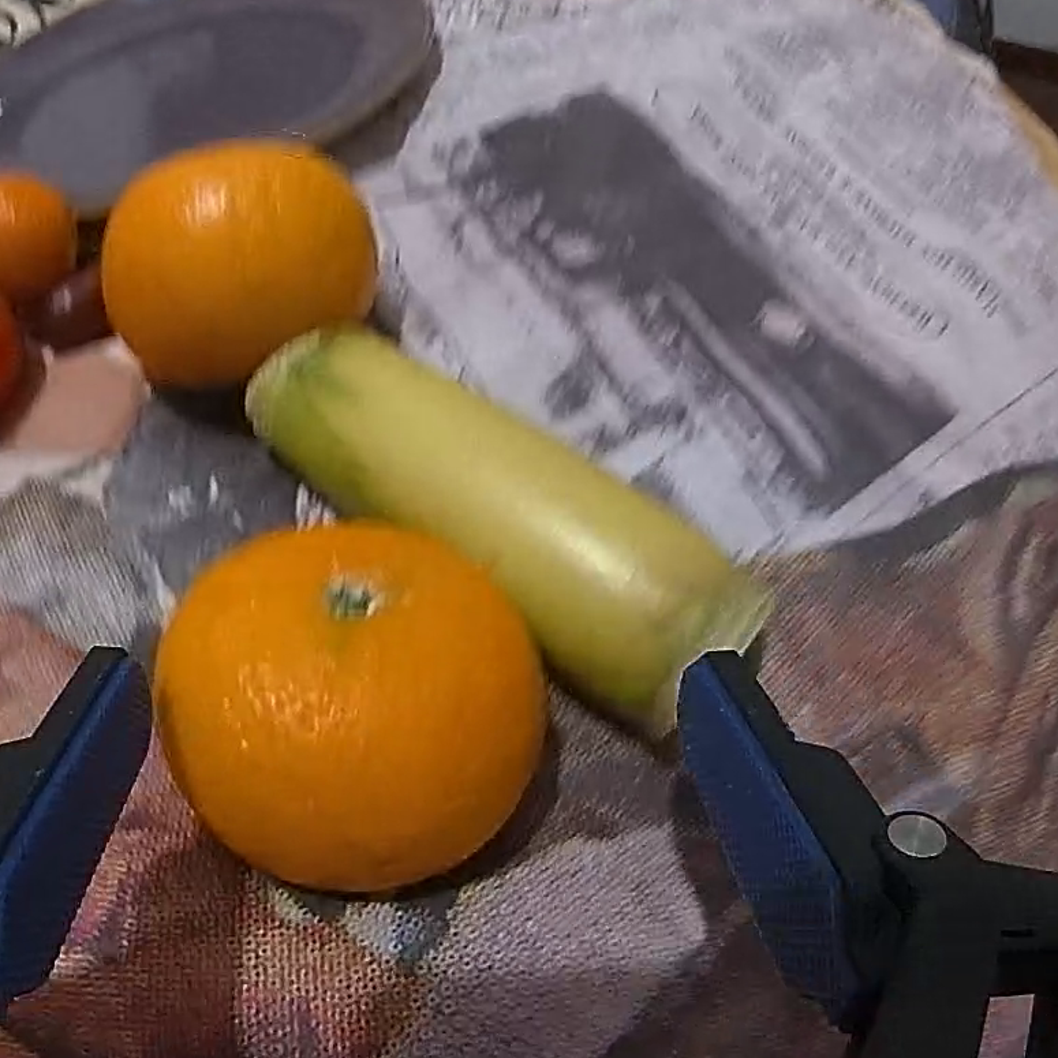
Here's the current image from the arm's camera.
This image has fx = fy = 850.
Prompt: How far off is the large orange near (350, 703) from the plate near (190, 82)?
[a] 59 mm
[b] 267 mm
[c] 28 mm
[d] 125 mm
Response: b

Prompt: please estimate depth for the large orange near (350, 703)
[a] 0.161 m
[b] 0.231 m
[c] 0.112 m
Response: c

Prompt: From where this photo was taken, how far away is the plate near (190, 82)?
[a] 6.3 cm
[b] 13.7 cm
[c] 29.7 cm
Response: c

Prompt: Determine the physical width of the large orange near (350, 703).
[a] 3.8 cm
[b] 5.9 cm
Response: b

